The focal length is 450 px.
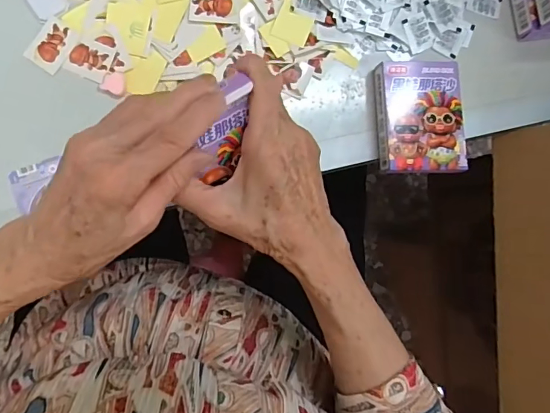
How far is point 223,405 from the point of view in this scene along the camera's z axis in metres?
0.286

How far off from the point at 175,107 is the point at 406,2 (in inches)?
9.43

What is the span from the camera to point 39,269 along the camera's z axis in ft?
0.836

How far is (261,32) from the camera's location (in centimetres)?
36.0

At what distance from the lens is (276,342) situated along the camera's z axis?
0.406m

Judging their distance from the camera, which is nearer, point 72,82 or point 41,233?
point 41,233

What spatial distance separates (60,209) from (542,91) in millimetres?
408

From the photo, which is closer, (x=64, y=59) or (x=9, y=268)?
(x=9, y=268)

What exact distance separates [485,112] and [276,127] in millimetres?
223

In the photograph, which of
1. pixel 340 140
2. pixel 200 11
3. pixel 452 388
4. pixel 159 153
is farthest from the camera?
pixel 452 388

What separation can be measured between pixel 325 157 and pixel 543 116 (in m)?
0.203

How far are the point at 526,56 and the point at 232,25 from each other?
0.269 meters

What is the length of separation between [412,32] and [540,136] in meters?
0.146

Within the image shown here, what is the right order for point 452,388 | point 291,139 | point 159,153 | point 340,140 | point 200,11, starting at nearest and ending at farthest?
point 159,153
point 291,139
point 200,11
point 340,140
point 452,388

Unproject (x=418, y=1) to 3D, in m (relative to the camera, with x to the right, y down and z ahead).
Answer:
(0.125, -0.180, 0.381)

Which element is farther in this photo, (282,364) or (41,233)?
(282,364)

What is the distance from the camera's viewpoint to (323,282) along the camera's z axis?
30.5cm

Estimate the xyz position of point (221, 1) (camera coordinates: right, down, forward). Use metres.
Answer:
(-0.043, -0.167, 0.351)

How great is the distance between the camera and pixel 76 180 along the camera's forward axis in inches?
9.42

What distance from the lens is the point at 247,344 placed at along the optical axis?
0.387 metres

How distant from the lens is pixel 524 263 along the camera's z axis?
0.414m

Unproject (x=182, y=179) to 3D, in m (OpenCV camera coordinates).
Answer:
(-0.056, -0.018, 0.272)

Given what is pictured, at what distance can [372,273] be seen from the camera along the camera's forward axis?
104.8cm
